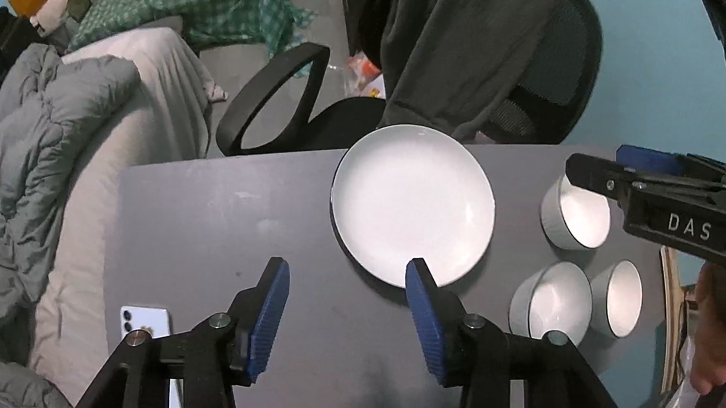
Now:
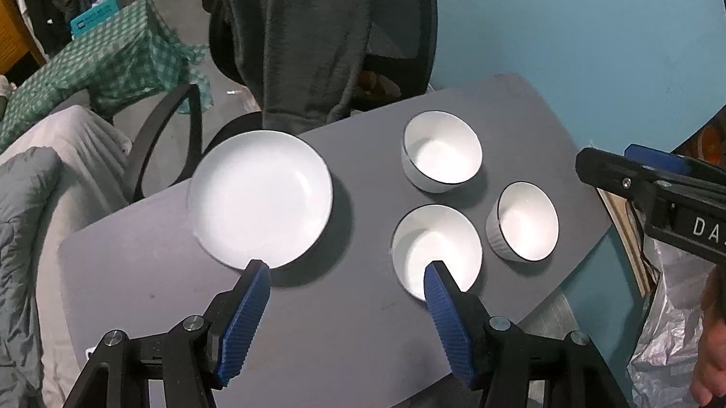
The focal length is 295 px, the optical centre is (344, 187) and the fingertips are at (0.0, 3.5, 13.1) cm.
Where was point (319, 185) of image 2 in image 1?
[483, 212]
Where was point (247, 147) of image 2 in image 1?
[413, 142]
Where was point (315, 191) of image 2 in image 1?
[476, 216]
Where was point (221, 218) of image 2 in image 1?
[365, 211]
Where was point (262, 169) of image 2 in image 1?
[423, 172]
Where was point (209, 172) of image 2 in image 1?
[364, 155]
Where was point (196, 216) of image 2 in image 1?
[340, 199]
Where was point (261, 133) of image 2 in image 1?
[429, 131]
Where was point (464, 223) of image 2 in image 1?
[586, 289]
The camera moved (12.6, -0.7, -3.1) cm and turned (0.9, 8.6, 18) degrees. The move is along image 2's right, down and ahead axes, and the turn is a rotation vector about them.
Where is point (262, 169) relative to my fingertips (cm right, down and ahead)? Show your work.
In image 1: (423, 172)
Lens distortion: small
Corrected for the turn = (423, 172) rotated by (-0.9, -8.6, -18) degrees = (370, 161)
Shift in x = 370 - 262 = 108 px
Pixels from centre = 370 - 344 = 26 px
Depth = (focal length · move right - pixels from centre · move ahead) / shift = (295 · 12.6 - 26 · (-3.1)) / 108 = (3717 - (-80.6)) / 108 = 3797.6 / 108 = 35.2 cm
Right of the camera ≈ -10.1 cm
Down from the camera ≈ -2.2 cm
Offset = (right, down, depth) - fingertips = (-10.1, -2.2, 35.2) - (0.0, 3.5, 13.1) = (-10.1, -5.7, 22.1) cm
Between the fingers? no
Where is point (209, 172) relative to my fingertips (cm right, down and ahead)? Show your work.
In image 1: (364, 155)
Lens distortion: too large to triangulate
Depth by eye ≈ 32.1 cm
Right of the camera ≈ -15.9 cm
Down from the camera ≈ -1.8 cm
Offset = (right, down, depth) - fingertips = (-15.9, -1.8, 32.1) - (0.0, 3.5, 13.1) = (-15.9, -5.3, 19.0) cm
Between the fingers? no
